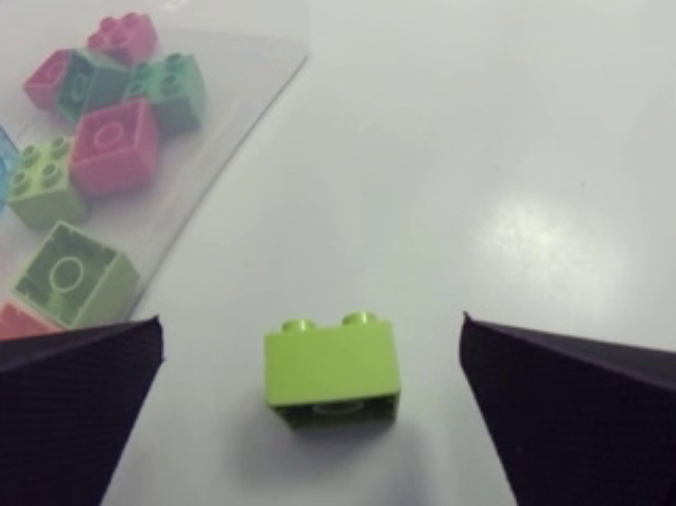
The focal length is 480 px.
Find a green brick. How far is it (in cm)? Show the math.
Pixel: (332, 373)
Opposite edges: (266, 376), (395, 364)
Apparent span = sqrt((395 - 266)^2 + (376 - 364)^2) = 130 px
True span: about 3.1 cm
Depth = focal length * true span / apparent span = 480 * 3.1 / 130 = 11.4 cm
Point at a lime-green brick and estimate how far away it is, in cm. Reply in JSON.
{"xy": [47, 200], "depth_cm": 10.8}
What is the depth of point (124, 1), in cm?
10.8
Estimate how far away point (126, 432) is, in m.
0.086
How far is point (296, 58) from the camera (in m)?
0.220
